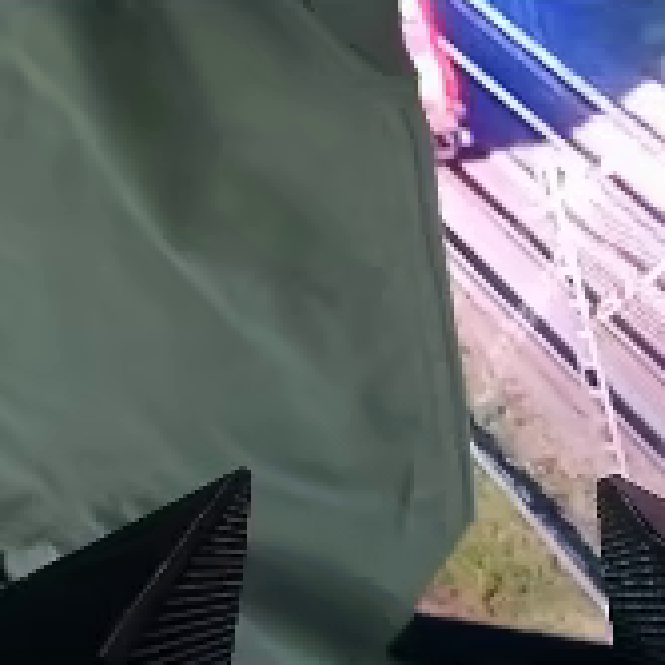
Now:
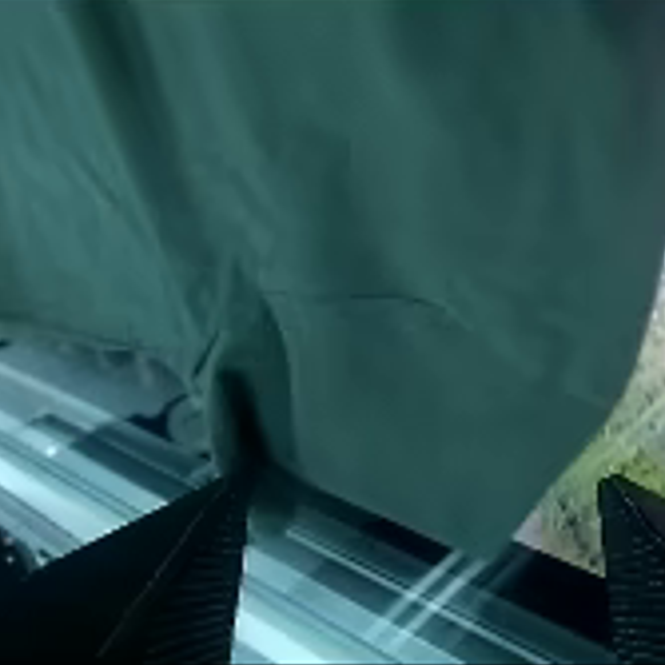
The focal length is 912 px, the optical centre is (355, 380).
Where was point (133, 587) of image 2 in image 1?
on the gripper
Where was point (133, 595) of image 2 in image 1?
on the gripper
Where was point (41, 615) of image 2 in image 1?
on the gripper
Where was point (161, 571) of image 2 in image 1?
on the gripper
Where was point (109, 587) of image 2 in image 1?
on the gripper
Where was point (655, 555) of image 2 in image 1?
on the gripper
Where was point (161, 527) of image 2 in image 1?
on the gripper
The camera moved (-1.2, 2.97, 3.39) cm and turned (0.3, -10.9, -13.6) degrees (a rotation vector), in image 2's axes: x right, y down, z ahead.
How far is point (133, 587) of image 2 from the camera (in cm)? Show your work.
In image 1: it moves with the camera, so can't triangulate
Depth by eye ≈ 12.8 cm
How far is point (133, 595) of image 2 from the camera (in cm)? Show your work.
In image 1: it moves with the camera, so can't triangulate
Depth by eye ≈ 12.7 cm
